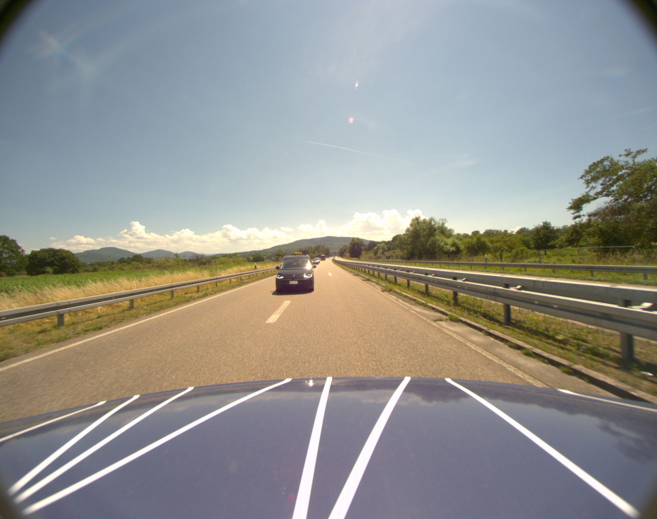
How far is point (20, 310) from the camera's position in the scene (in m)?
6.41

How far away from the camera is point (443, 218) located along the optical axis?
54124 millimetres

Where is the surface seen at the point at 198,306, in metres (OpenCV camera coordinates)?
(-5.04, 1.71, 8.83)

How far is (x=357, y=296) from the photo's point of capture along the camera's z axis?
9.86m

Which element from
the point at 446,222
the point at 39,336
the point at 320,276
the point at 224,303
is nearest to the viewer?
the point at 39,336

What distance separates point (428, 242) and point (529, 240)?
121 feet

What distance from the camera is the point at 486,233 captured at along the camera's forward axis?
5497 cm

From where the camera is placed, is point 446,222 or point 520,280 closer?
point 520,280

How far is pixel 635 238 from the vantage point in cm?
2234

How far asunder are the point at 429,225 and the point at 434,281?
5056cm

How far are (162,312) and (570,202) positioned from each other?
144 ft

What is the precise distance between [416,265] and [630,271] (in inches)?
939

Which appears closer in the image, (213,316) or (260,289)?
(213,316)

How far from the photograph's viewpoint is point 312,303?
8.64m

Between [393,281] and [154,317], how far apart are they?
11751 mm

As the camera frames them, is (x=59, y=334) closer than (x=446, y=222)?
Yes

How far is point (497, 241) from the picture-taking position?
41809 millimetres

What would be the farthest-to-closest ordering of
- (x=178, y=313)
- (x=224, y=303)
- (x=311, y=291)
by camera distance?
(x=311, y=291)
(x=224, y=303)
(x=178, y=313)

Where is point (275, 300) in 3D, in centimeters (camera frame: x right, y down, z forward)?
(-226, 161, 961)

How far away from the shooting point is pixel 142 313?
7.65 meters

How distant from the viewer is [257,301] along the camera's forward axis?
9396 millimetres

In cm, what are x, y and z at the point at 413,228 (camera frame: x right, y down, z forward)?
(2026, -795, 5562)

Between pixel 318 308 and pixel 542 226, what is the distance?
3700 inches
